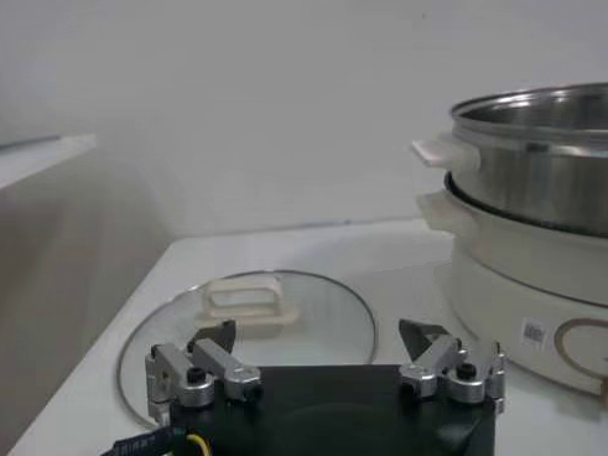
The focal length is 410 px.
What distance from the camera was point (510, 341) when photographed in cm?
36.0

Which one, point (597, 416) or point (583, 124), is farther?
point (583, 124)

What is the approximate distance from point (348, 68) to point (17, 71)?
0.534 m

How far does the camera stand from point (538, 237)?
0.307 meters

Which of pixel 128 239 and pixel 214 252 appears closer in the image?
pixel 214 252

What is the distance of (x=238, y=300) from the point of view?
46.0 cm

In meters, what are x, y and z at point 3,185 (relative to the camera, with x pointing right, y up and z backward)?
(-0.298, 0.042, -0.395)

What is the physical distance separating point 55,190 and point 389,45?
0.625 metres

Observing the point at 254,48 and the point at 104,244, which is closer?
the point at 254,48

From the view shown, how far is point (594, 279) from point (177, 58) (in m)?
0.615

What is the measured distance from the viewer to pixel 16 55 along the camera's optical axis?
639mm

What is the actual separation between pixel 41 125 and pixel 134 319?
0.406m

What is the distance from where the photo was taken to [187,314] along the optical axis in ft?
1.669

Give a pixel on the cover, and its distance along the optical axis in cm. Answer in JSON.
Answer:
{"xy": [250, 326], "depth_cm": 47.3}

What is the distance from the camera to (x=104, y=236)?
0.756 metres

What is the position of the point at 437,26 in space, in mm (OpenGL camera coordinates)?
(201, 302, -614)

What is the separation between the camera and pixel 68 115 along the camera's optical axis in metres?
0.673

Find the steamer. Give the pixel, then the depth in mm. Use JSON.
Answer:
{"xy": [578, 187], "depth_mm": 277}

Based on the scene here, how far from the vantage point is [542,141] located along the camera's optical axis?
0.933 ft
